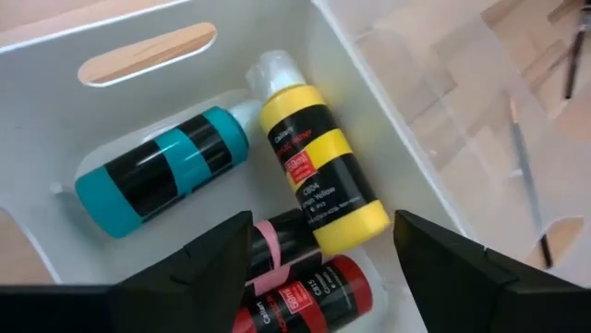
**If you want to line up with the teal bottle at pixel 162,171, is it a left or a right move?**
Left

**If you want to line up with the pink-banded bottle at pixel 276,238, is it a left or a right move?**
Left

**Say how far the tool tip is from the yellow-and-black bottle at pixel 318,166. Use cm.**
3.0 cm

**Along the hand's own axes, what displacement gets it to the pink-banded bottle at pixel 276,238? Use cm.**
2.1 cm left, 2.5 cm down, 2.9 cm forward

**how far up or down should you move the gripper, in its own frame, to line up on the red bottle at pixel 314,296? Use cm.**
5.4 cm down

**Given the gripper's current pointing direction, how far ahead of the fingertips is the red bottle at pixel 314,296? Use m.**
0.021 m

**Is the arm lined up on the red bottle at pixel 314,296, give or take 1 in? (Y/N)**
N

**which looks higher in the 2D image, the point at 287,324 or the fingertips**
The fingertips

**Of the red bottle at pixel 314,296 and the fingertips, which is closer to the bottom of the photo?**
The red bottle at pixel 314,296

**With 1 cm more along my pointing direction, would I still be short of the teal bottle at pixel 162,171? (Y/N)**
Y

